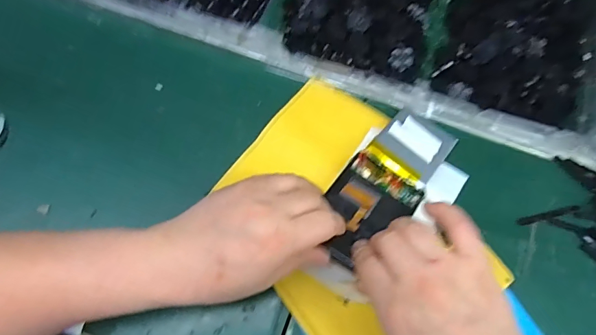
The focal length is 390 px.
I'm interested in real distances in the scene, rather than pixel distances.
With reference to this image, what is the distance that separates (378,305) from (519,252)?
0.18 m

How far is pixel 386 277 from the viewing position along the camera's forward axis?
26.0 cm

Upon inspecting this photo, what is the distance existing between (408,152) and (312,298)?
0.16 m

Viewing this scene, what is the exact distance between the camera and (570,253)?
35.4 centimetres

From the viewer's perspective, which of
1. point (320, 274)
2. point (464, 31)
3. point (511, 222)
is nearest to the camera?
point (320, 274)

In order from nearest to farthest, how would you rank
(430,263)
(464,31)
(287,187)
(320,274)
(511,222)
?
(430,263), (287,187), (320,274), (511,222), (464,31)

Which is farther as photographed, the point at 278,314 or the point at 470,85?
the point at 470,85

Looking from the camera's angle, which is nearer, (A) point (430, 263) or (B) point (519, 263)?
(A) point (430, 263)

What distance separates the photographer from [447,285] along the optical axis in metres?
0.24

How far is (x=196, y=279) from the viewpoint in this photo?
252 millimetres

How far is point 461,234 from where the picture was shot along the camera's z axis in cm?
25.6

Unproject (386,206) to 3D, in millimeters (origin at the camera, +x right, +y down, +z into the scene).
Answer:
(79, 35, 347)

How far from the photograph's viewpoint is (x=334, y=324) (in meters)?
0.33

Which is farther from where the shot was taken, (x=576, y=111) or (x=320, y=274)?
(x=576, y=111)

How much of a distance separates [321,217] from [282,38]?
217 millimetres

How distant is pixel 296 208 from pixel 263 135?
132 mm

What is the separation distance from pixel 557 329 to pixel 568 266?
0.191 ft

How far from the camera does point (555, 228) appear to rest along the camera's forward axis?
1.190ft

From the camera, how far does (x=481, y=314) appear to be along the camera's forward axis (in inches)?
9.36

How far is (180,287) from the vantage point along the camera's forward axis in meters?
0.25

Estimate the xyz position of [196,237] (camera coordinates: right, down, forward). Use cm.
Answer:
(-6.7, 4.6, 25.7)

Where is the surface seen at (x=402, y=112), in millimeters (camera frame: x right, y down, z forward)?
(103, -54, 386)

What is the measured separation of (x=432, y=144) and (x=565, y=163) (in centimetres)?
13.9
